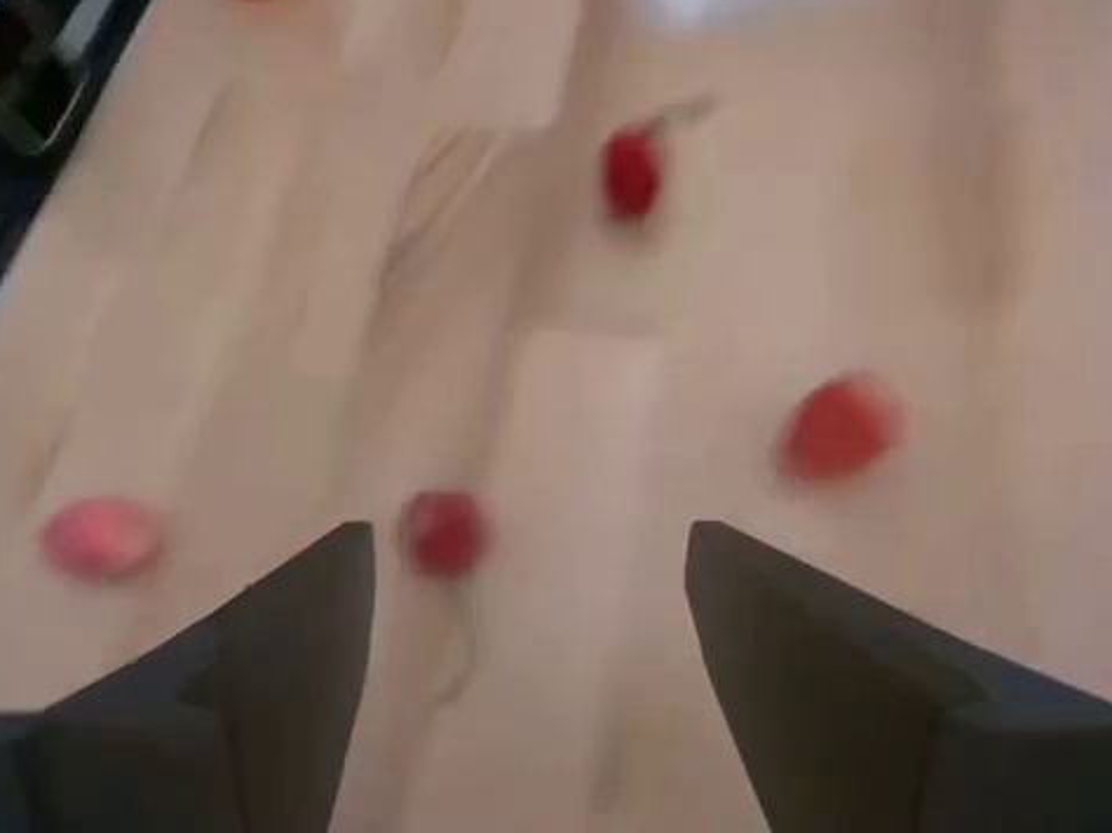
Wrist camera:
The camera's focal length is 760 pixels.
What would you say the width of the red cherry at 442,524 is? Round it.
0.02 meters.
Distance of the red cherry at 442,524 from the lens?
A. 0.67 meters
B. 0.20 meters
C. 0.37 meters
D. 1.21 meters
B.
